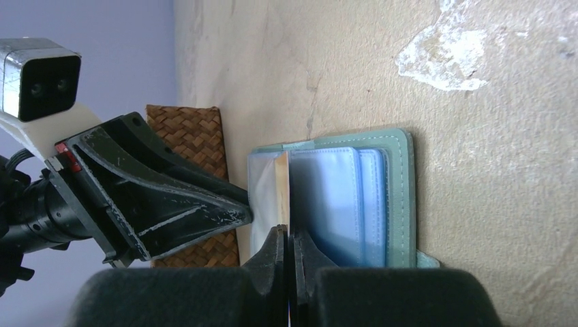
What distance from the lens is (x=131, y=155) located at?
222mm

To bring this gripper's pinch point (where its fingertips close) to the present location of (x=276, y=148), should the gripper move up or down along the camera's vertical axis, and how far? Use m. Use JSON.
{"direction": "up", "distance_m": 0.049}

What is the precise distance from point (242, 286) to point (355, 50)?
4.53 inches

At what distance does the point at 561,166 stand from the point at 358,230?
66 mm

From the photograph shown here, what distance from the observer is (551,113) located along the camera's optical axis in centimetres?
6.7

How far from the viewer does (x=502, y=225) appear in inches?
3.03

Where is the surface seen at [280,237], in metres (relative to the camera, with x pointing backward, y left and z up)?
(-0.127, 0.006, -0.030)

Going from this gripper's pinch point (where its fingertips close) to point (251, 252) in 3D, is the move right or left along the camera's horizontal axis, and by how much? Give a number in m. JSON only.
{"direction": "left", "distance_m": 0.033}

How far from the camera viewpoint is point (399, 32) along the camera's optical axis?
10.5 centimetres

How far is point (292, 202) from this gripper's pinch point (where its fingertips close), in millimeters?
22

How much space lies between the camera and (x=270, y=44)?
20.7 centimetres

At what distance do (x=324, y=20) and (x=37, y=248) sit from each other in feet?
0.908

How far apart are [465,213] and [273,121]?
145mm

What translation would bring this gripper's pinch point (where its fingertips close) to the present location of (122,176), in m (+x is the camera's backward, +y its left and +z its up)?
(-0.044, 0.109, 0.030)

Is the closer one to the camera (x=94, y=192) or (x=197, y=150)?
(x=94, y=192)

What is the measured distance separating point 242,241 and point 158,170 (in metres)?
0.108

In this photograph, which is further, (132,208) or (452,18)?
(132,208)

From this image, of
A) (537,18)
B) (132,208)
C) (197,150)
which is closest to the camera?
(537,18)

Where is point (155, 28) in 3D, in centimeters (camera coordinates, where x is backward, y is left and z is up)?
(-76.4, 36.1, 36.0)

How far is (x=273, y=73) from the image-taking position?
205 mm

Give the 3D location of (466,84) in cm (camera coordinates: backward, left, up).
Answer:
(-8.5, -5.0, 2.4)

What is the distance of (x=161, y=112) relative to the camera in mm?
306

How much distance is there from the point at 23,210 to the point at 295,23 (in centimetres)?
24.1

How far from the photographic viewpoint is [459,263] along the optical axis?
0.088 metres

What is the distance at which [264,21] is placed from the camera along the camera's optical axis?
217mm

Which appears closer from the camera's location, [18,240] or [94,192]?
[94,192]

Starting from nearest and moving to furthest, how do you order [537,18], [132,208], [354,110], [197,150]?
[537,18] → [354,110] → [132,208] → [197,150]
